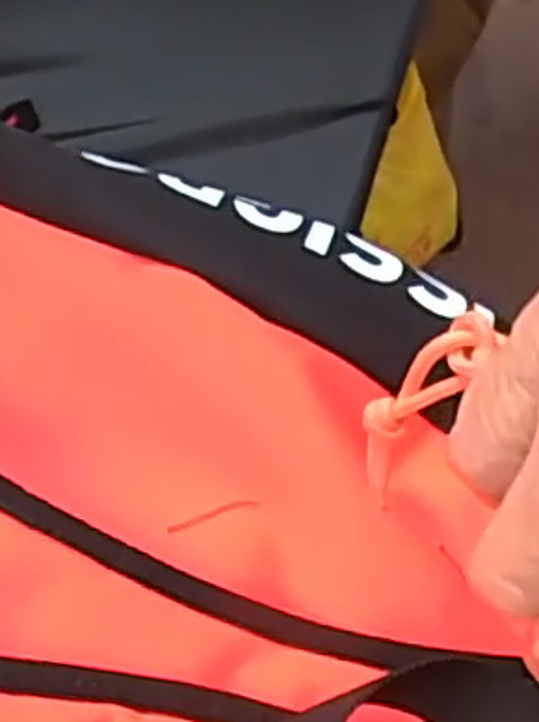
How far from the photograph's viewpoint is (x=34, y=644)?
10.49 inches

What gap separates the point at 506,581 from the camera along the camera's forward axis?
0.634 feet

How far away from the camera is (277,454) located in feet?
1.08

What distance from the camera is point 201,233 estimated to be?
1.218 feet

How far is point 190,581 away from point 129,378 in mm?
73

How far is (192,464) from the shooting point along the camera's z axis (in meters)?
0.33

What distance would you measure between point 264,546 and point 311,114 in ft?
0.68

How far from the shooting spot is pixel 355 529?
1.048 ft

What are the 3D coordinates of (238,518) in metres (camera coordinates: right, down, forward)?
(-0.010, 0.049, 0.320)

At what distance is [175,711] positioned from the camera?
0.878ft

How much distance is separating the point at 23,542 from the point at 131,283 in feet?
0.33

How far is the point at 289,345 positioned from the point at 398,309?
52mm

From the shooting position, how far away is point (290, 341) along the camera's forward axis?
1.149 feet

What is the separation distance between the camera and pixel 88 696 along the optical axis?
0.26 metres

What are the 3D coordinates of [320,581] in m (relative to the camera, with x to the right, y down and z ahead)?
(0.015, 0.067, 0.312)

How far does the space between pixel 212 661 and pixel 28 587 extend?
55 mm

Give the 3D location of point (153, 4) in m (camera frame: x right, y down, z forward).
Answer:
(-0.060, -0.183, 0.537)
